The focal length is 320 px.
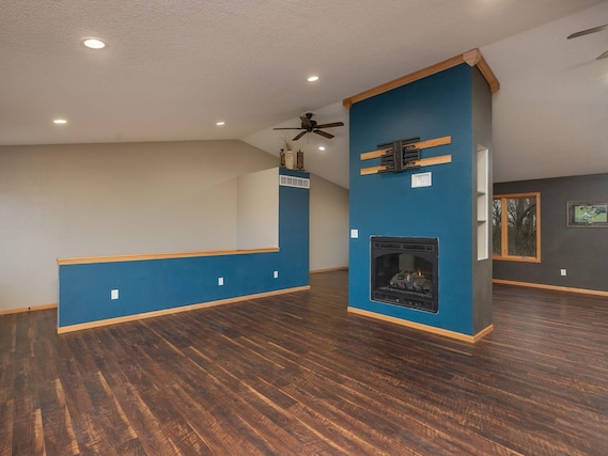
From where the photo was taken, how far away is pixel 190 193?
6.78 metres

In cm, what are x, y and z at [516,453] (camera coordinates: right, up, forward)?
(121, -129, 184)

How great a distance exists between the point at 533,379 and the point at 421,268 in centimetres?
171

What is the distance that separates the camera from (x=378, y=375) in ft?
9.13

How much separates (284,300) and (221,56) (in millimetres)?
3944

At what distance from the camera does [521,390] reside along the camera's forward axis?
255cm

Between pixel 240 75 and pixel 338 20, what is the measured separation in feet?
4.11

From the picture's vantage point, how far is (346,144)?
6.44 metres

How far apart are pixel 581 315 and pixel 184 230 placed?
7011 millimetres

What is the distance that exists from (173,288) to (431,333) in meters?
3.68

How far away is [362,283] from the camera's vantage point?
15.4ft

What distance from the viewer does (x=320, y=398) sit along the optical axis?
7.85 feet

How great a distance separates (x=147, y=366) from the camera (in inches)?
115

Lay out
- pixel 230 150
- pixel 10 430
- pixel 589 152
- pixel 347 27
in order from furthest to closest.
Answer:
pixel 230 150 > pixel 589 152 > pixel 347 27 > pixel 10 430

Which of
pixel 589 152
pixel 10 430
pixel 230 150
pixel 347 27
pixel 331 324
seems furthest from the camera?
pixel 230 150

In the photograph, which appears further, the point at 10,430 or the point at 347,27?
the point at 347,27

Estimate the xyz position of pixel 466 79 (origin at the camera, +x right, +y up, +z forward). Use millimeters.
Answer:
(1821, 1670, 3609)

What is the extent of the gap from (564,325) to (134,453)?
5.04 metres

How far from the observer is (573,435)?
201 centimetres

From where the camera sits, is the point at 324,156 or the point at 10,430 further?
the point at 324,156

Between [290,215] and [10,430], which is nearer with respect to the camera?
[10,430]

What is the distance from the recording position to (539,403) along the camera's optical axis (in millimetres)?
2371

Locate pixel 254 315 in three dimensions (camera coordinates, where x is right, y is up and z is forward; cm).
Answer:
(-73, -129, 463)
